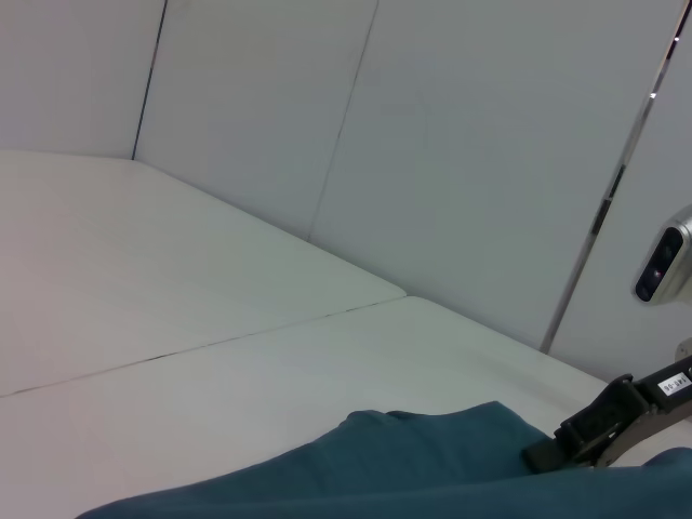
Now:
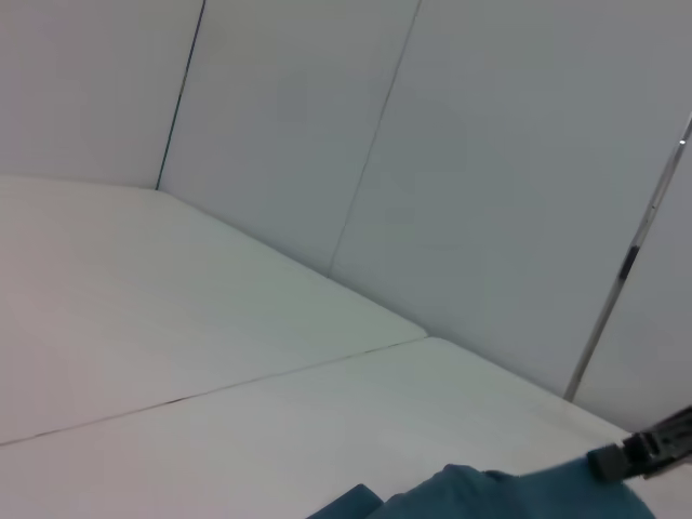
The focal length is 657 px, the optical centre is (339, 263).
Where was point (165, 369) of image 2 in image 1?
[145, 329]
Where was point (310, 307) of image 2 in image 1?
[290, 270]
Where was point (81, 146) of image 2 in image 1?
[54, 115]
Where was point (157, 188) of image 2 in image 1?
[133, 158]
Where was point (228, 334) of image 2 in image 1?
[207, 296]
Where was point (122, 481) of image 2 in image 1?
[104, 432]
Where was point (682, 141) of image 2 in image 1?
[653, 94]
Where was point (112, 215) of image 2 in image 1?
[88, 184]
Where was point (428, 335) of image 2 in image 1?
[407, 295]
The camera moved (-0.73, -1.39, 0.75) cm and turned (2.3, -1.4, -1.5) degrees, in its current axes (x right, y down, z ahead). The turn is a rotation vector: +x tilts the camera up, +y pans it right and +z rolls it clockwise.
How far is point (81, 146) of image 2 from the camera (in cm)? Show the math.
In image 1: (54, 115)
Lens distortion: small
Without the rotation = (54, 115) rotated by (-2.3, 1.4, 1.5) degrees = (79, 137)
Parallax in y = 137 − 146 = -9 px, too small to triangulate
Estimated depth ≈ 102.7 cm
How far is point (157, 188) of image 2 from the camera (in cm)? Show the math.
In image 1: (133, 158)
Lens distortion: small
Without the rotation = (133, 158) rotated by (-2.3, 1.4, 1.5) degrees = (154, 180)
Parallax in y = 180 − 188 = -8 px, too small to triangulate
Estimated depth ≈ 117.2 cm
